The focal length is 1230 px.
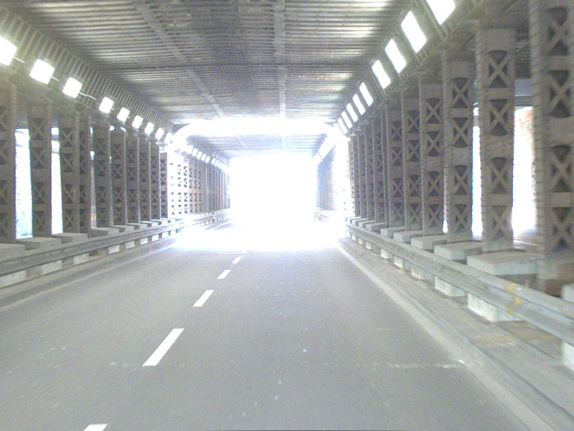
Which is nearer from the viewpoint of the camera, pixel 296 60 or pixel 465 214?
pixel 465 214

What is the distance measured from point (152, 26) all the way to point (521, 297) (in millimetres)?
13101

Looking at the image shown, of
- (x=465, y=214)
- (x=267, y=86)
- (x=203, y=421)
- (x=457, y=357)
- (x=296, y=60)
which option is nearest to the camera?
(x=203, y=421)

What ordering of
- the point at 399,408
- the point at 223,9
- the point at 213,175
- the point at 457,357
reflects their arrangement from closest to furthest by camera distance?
the point at 399,408 → the point at 457,357 → the point at 223,9 → the point at 213,175

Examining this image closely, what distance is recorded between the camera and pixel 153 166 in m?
44.7

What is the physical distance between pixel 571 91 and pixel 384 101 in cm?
2022

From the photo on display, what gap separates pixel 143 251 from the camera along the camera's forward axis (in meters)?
33.4

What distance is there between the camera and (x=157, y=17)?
71.7ft

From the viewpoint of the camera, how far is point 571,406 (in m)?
8.02

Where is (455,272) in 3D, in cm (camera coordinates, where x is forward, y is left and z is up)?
(1668, -229, -77)

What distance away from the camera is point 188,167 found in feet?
183

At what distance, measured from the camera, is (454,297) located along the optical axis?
1677cm

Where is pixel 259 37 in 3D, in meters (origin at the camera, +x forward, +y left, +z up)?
(25.09, 0.55, 3.60)

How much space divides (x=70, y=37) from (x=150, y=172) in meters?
20.8

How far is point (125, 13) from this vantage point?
21181 mm

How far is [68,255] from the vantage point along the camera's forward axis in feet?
80.6

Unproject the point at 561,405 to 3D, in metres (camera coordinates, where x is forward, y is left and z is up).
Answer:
(8.07, -1.81, -1.24)

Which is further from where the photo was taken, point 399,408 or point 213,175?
point 213,175

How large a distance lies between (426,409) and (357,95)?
30.2m

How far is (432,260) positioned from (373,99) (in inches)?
633

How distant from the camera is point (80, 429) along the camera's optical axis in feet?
27.2

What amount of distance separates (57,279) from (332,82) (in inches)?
558

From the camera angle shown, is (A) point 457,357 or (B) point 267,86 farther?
(B) point 267,86
